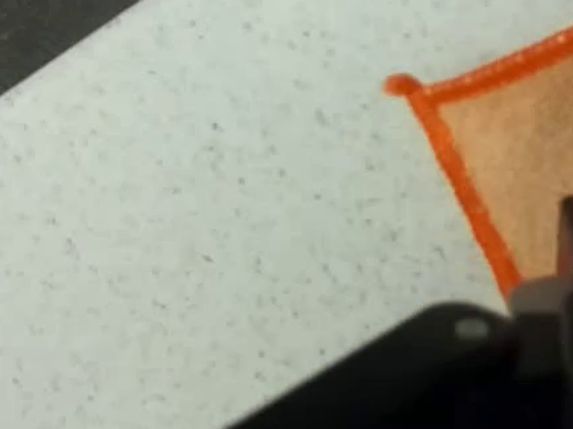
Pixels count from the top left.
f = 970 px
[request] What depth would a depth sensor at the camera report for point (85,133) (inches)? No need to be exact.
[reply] 10 inches
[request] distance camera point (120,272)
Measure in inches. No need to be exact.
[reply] 11 inches
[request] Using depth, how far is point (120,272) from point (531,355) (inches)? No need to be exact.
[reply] 7 inches
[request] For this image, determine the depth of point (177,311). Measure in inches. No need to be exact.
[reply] 11 inches
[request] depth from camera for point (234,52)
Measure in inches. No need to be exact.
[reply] 9 inches
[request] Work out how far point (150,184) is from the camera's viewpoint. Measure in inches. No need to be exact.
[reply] 10 inches
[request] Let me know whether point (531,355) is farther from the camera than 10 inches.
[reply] no
